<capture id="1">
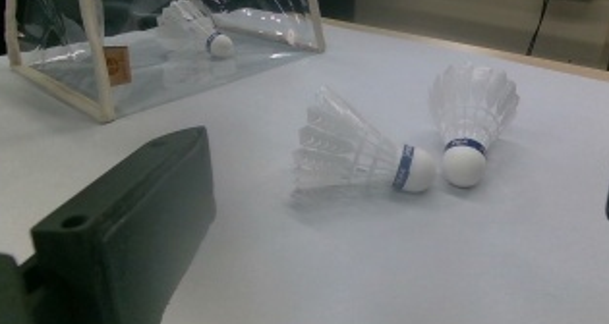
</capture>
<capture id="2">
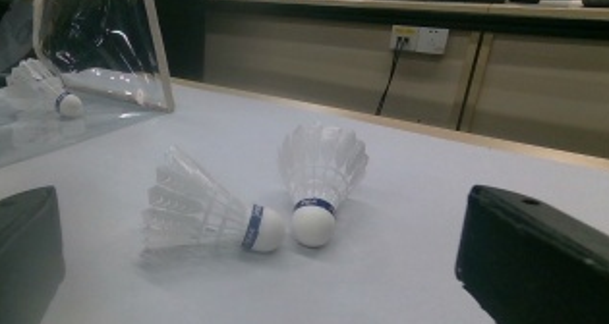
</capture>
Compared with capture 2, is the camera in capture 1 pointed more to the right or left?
Left.

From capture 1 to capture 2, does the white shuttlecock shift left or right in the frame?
Left.

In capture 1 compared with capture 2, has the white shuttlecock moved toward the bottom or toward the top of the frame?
Toward the top.

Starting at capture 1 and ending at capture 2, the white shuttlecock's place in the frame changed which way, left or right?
Left.

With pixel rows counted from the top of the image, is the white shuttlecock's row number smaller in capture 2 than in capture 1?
No.

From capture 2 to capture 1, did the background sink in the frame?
No.

